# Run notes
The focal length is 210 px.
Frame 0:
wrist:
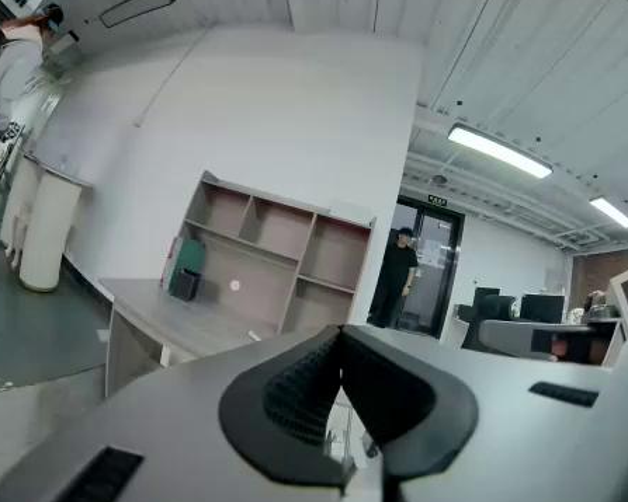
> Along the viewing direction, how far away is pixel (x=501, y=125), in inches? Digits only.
59.6
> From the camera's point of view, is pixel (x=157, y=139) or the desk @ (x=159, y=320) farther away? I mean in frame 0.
pixel (x=157, y=139)
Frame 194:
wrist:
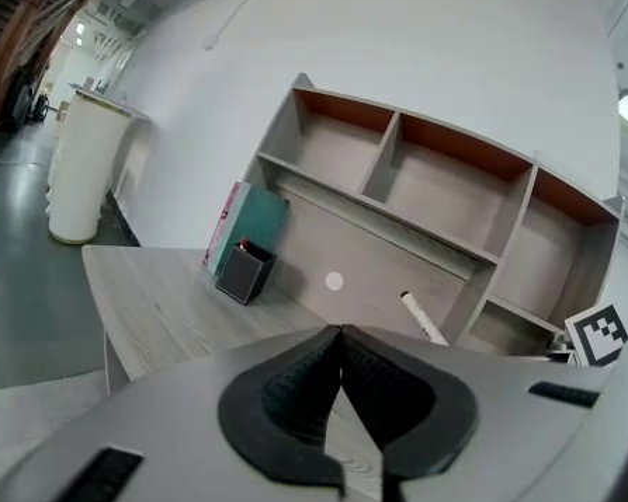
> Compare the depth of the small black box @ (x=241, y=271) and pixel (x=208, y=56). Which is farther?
pixel (x=208, y=56)
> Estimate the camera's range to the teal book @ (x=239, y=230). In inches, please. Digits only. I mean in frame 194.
20.6
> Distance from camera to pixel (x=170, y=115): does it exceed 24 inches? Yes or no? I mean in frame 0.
yes
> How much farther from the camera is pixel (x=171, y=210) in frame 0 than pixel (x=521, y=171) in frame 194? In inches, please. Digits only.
32.1
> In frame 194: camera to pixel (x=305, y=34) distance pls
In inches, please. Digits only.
24.1
